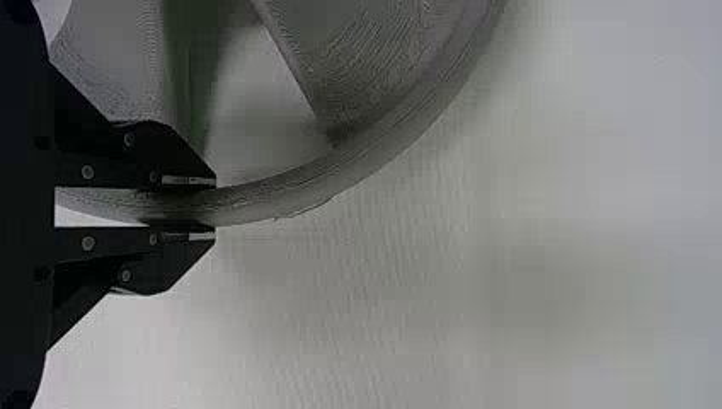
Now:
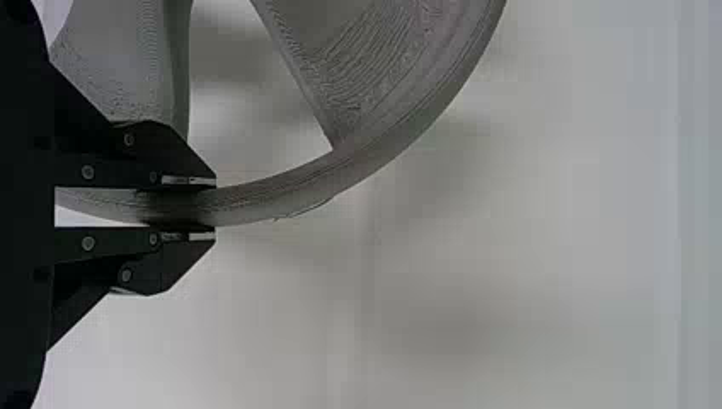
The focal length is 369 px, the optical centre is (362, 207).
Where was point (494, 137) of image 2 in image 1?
out of view
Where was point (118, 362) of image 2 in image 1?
[163, 385]
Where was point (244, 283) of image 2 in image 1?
[310, 259]
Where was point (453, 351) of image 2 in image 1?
[632, 319]
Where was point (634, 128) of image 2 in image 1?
out of view
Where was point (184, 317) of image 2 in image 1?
[237, 317]
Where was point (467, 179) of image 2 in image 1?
[614, 57]
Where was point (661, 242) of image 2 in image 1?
out of view
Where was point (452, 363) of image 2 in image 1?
[632, 337]
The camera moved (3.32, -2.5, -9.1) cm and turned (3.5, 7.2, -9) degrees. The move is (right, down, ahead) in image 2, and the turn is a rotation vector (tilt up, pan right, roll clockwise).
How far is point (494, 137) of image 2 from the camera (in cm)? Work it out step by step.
Match in image 1: out of view, so can't triangulate
Estimated depth ~ 31.6 cm
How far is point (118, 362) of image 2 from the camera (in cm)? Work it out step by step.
Match in image 1: (163, 385)
Lens distortion: small
Without the rotation = (163, 385) rotated by (-3.5, -7.2, 9) degrees = (59, 389)
Disparity in x = 59 - 118 = -59 px
Pixels from centre = 59 - 362 = -303 px
Depth = (focal length * move right - pixels from centre * move ahead) / disparity = (369 * 3.32 - (-303) * (-9.1)) / (-59) = (1225.08 - 2757.3) / (-59) = -1532.22 / (-59) = 26.0 cm
